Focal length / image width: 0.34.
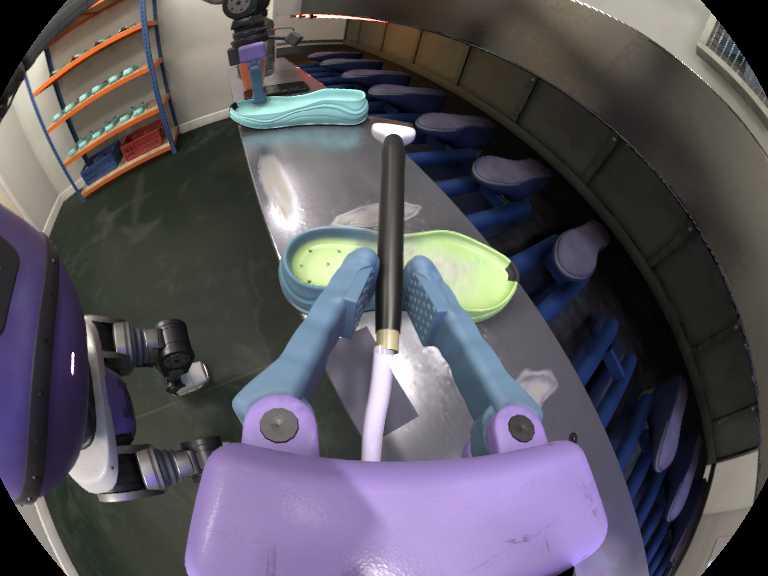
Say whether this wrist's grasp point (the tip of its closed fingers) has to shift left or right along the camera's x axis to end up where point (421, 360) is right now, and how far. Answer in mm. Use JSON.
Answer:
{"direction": "right", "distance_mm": 31}

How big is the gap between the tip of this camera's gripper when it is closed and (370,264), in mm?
20

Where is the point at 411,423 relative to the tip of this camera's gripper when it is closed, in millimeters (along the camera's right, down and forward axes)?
(20, 118, 56)

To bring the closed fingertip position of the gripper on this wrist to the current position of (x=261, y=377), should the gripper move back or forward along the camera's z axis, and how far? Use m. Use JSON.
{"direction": "back", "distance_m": 0.074}

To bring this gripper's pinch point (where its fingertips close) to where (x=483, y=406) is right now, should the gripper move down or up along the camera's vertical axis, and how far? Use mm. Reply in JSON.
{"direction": "down", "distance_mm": 46}

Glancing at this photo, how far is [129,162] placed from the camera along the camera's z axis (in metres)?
1.240

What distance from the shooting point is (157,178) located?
1.313 meters

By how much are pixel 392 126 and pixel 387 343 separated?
201 mm

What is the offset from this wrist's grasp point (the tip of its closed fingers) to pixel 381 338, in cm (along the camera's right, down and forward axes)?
(-0.4, 2.8, -2.6)

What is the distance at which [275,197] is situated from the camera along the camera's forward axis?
0.286 meters

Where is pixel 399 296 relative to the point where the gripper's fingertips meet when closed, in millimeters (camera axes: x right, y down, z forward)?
(5, 10, -15)

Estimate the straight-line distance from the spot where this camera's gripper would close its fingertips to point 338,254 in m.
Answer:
0.108

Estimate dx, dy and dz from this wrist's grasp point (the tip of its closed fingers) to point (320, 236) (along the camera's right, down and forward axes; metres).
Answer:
(-0.061, -0.041, 0.094)

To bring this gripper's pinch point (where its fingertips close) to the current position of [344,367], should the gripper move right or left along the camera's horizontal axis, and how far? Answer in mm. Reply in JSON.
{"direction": "left", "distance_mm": 35}

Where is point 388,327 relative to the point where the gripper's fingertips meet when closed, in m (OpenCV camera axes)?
(-0.001, 0.024, -0.025)

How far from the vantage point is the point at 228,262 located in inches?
43.40

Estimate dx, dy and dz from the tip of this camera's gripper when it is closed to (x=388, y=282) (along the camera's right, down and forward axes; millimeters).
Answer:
(0, 4, -14)

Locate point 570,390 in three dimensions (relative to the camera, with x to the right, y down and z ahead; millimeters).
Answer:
(215, 118, 227)
